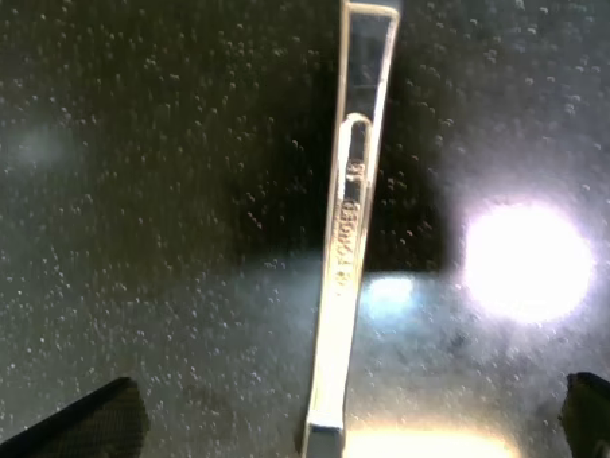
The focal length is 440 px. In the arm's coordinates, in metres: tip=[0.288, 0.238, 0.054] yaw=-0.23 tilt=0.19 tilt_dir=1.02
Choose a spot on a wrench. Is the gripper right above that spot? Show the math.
Wrench: at (350, 229)
Spot straight below the gripper: (345, 314)
Offset right in the picture ≈ 0.003 m
Offset up in the picture ≈ 0.028 m
Picture right, in the arm's axes = (cos(yaw), sin(yaw)) = (cos(-0.23), sin(-0.23)) = (0.974, -0.228)
Picture up, in the arm's axes = (-sin(yaw), cos(yaw)) = (0.228, 0.974)
Move = offset right · picture right + offset up · picture up = 0.003 · (0.974, -0.228) + 0.028 · (0.228, 0.974) = (0.009, 0.027) m
Goal = tip + move = (0.288, 0.238) + (0.009, 0.027) = (0.297, 0.265) m
Distance to move = √(0.009² + 0.027²) = 0.028 m
Lined up (within 0.02 m)? 0.028 ≥ 0.02, so no
